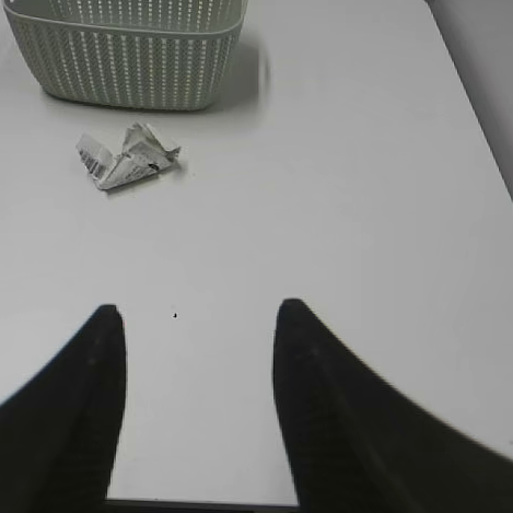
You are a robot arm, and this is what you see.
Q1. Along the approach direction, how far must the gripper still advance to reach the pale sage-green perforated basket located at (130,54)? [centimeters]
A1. 36.6cm.

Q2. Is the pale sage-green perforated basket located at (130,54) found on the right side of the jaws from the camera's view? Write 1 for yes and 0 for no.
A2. 0

